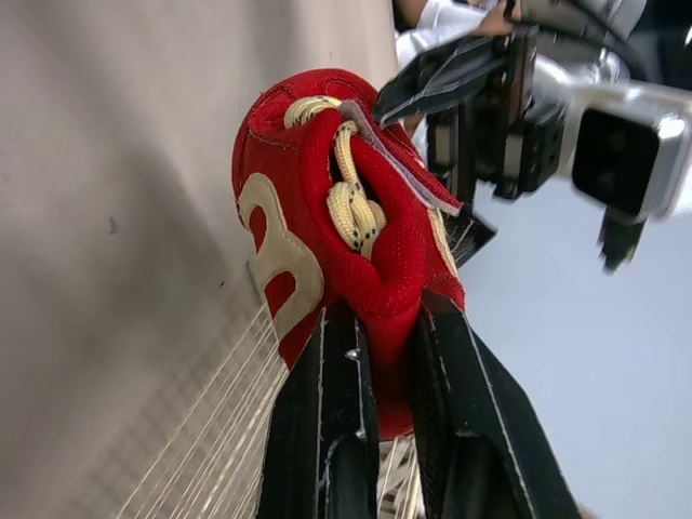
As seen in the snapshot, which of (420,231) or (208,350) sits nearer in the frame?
(420,231)

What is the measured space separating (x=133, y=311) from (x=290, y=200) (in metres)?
0.160

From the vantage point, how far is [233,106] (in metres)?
0.286

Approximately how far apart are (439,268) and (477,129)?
0.397 feet

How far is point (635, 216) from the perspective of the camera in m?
0.174

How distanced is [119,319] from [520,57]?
0.725 ft

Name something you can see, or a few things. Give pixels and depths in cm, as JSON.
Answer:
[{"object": "red shoe", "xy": [308, 205], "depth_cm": 9.9}]

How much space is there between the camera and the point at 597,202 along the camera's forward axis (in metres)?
0.189

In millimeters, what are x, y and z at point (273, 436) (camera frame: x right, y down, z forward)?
(-11, 25, 61)

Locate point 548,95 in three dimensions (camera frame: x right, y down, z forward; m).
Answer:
(0.092, -0.076, 0.190)

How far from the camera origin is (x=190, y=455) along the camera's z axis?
263 mm

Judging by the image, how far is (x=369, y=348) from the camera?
78 mm

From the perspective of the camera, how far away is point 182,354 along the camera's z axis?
259mm

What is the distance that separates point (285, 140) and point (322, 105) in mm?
17

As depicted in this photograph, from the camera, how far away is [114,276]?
0.210 meters

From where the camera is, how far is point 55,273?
183 mm

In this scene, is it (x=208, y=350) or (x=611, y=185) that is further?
(x=208, y=350)
